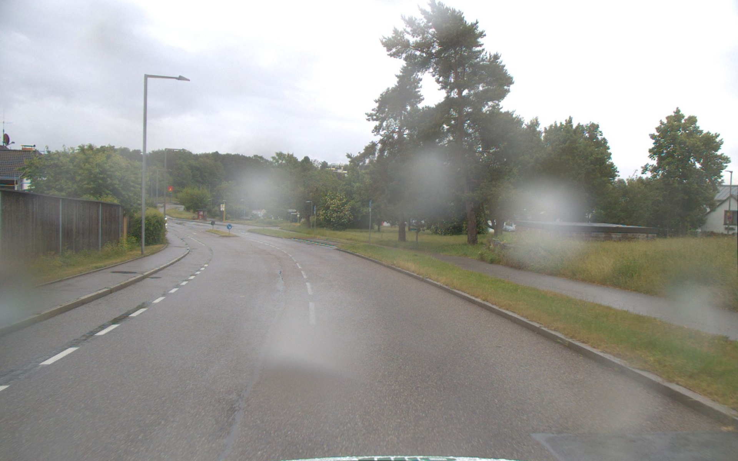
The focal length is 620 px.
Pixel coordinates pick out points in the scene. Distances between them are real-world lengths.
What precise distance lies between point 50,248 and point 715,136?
4369cm

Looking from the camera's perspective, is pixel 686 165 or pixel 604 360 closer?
pixel 604 360

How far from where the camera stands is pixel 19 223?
1839 cm

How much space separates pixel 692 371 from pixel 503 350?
2.32m

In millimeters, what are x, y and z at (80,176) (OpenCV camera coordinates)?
(-15890, -2577, 33530)

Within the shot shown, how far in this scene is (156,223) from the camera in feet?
143

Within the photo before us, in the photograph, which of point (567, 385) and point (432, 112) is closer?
point (567, 385)

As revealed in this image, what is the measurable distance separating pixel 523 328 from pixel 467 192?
29.7 metres

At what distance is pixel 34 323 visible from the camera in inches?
406

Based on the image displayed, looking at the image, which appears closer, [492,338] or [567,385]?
[567,385]

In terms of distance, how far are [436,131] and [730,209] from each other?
1697 inches

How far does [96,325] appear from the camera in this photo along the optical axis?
33.4 ft

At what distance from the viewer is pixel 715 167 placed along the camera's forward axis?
45.9 m

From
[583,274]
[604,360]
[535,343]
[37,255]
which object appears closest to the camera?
[604,360]

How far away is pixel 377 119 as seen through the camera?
164 ft

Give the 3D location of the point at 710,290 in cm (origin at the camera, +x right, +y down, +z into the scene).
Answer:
(691, 125, 1278)

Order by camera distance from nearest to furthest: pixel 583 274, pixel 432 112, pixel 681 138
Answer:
pixel 583 274 < pixel 432 112 < pixel 681 138

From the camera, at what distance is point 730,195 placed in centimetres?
6314

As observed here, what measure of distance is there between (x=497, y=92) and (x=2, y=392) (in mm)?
33154

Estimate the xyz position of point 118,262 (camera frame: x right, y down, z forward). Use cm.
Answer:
(-978, 131, 2366)

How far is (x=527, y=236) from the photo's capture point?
78.1 ft

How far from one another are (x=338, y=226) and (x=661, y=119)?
40999mm

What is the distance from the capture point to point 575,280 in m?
17.7
